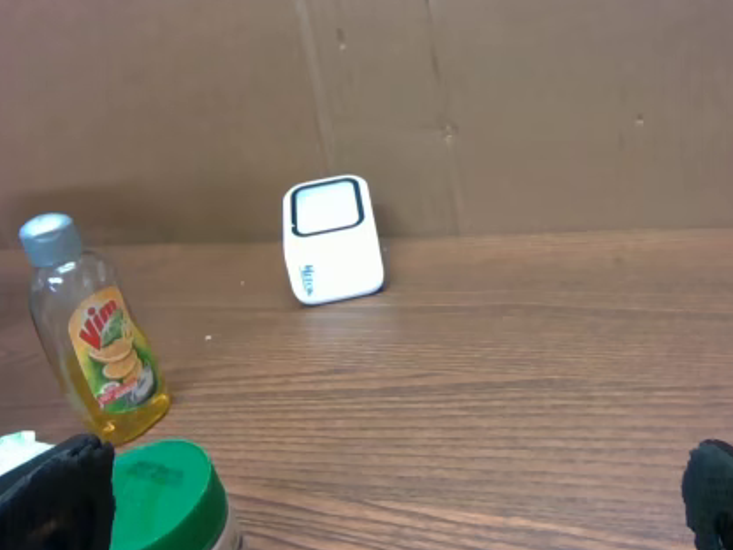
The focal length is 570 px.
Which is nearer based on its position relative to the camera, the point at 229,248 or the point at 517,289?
the point at 517,289

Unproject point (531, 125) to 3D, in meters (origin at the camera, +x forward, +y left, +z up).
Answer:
(0.562, -0.168, 0.152)

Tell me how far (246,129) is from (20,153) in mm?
398

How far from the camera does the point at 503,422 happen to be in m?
0.365

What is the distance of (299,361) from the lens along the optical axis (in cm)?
47.9

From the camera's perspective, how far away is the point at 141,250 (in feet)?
2.652

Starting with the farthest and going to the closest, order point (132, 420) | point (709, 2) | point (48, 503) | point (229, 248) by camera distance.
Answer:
point (229, 248)
point (709, 2)
point (132, 420)
point (48, 503)

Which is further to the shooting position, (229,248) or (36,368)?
(229,248)

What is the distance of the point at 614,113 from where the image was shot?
52.7 cm

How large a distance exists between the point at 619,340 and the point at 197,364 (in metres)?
0.347

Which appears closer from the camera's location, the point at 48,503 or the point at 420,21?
the point at 48,503

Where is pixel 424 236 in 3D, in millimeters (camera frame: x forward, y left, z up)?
(666, -70, 46)

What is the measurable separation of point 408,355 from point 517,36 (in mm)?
322

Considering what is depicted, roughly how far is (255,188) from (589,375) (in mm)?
486

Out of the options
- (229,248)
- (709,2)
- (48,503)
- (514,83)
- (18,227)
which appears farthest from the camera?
(18,227)

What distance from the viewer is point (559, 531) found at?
286mm

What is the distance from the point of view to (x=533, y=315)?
0.468 m

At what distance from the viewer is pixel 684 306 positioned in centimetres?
43.4

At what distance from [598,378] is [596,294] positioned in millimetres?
115

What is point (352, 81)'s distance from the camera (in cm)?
61.3

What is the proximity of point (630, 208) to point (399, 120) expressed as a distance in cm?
25.9

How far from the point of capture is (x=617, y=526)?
28.2 cm

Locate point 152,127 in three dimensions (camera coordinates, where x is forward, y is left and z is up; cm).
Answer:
(74.6, 27.2, 18.9)
